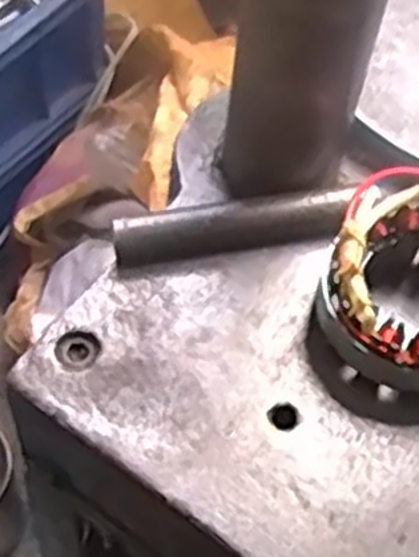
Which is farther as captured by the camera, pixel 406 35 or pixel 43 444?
pixel 406 35

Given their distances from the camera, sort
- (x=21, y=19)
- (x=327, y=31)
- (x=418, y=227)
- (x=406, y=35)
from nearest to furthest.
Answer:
1. (x=327, y=31)
2. (x=418, y=227)
3. (x=406, y=35)
4. (x=21, y=19)

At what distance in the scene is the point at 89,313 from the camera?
45.3cm

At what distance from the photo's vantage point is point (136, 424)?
0.425m

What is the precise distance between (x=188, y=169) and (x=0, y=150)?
0.409 metres

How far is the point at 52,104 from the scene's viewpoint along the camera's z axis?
2.923ft

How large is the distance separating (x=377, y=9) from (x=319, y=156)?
0.090 meters

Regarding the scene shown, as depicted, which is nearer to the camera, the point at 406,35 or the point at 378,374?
the point at 378,374

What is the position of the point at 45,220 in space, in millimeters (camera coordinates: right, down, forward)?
(-160, -58, 907)

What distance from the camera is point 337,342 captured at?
43.5 centimetres

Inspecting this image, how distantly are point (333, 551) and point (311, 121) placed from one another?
196 millimetres

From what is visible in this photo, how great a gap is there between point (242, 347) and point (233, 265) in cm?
4.9

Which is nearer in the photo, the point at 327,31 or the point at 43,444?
the point at 327,31

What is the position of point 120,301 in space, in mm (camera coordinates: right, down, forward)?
(-44, 11, 459)

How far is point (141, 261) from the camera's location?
1.533 feet

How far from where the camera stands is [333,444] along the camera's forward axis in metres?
0.428

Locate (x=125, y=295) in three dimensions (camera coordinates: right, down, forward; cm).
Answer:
(-4.2, 0.8, 46.1)

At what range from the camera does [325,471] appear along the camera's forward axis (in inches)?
16.55

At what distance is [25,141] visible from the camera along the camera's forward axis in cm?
89.1

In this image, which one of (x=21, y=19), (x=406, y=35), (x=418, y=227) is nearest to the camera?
(x=418, y=227)

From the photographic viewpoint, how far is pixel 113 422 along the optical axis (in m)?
0.425

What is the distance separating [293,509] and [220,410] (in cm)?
5.5

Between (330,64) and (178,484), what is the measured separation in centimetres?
19.9
